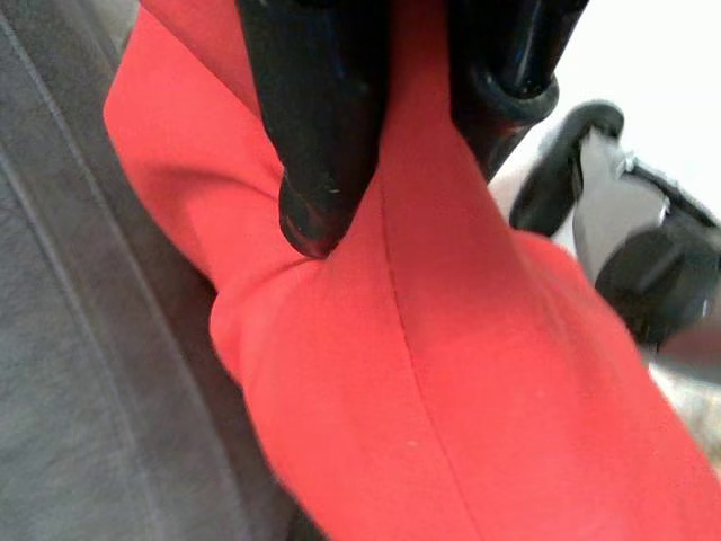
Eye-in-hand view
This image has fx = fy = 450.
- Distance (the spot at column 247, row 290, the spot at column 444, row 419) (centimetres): 6
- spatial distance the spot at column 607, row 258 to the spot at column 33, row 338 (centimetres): 35
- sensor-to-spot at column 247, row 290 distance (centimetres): 11
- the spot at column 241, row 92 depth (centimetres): 8
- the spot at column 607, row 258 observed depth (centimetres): 33
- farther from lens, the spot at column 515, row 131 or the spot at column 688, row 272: spot at column 688, row 272
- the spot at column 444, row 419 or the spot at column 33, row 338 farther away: spot at column 33, row 338
